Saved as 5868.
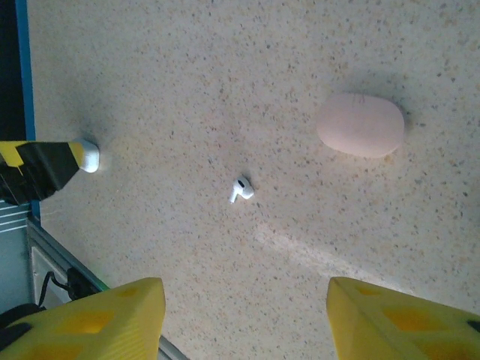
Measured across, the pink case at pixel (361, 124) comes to 41 mm.
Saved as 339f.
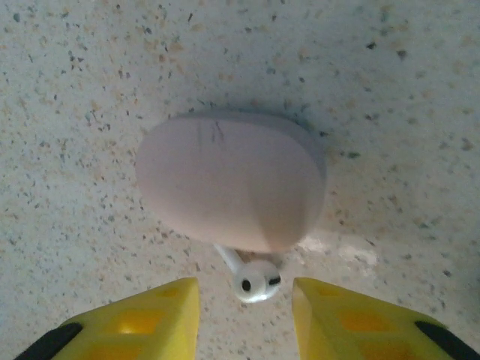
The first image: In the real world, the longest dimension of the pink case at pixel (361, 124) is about 58 mm.
